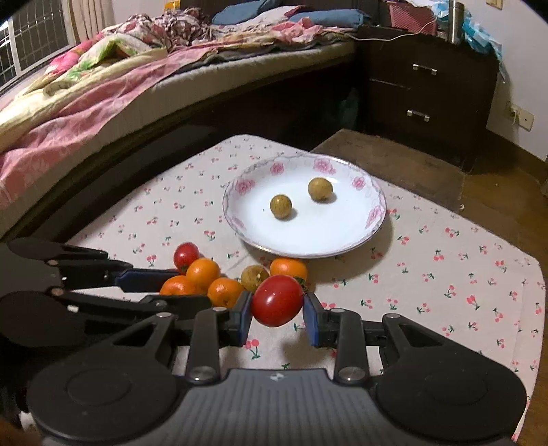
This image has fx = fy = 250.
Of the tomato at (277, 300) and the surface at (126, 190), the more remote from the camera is the surface at (126, 190).
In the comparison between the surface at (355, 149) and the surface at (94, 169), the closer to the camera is the surface at (94, 169).
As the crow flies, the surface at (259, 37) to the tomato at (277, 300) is 0.649 meters.
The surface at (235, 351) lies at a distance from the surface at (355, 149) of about 0.396 meters.
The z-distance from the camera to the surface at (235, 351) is 0.200 meters.
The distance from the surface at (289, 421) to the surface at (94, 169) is 0.429 meters.
